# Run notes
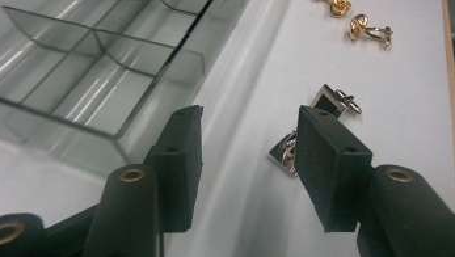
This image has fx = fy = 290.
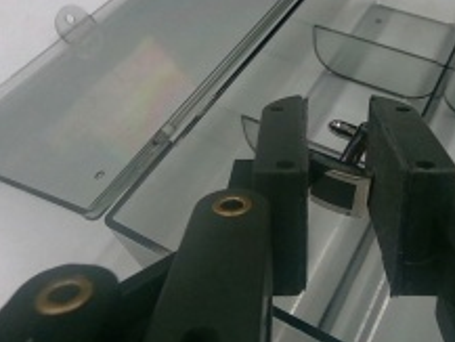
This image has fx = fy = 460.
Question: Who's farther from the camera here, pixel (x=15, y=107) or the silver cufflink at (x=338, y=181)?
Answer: Pixel (x=15, y=107) is further.

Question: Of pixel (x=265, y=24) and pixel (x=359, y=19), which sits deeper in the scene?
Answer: Pixel (x=359, y=19) is the more distant one.

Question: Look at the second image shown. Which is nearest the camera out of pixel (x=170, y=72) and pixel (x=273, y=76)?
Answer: I'd say pixel (x=273, y=76).

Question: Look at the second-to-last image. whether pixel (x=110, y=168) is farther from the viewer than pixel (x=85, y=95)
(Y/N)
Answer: N

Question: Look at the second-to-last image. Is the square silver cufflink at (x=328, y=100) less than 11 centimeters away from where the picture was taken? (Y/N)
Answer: N

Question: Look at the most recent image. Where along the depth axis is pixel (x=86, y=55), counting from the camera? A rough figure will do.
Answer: About 25 centimeters.

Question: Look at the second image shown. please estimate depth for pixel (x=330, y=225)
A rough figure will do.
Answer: The camera is 16 centimeters from pixel (x=330, y=225).

